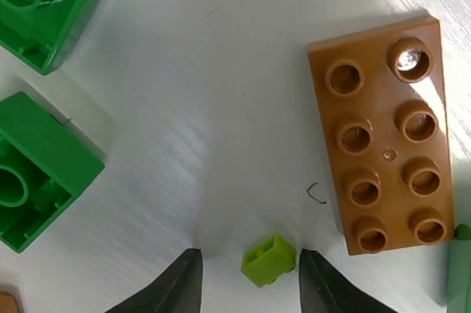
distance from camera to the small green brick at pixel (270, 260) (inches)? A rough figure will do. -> roughly 6 inches
